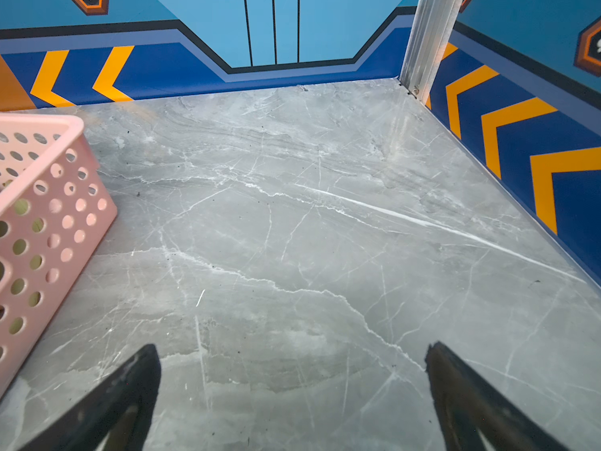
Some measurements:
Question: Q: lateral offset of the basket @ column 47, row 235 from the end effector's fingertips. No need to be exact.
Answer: Left 15 centimeters.

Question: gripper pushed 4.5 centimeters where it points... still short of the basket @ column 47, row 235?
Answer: Yes.

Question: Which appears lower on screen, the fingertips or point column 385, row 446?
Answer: Point column 385, row 446.

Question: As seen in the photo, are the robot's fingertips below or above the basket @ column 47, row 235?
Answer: Below.

